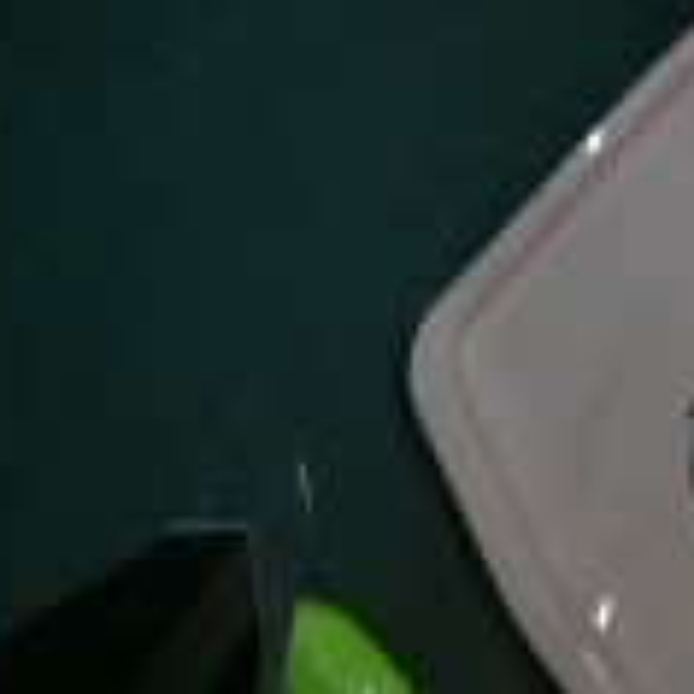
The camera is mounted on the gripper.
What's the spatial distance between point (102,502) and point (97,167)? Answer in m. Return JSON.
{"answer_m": 0.082}
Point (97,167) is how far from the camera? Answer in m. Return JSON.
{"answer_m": 0.315}
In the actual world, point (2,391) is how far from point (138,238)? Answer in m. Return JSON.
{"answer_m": 0.055}
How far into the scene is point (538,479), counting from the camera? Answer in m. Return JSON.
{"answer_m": 0.325}
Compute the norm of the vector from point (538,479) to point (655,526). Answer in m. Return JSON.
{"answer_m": 0.047}
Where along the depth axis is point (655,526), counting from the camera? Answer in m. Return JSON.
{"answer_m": 0.328}
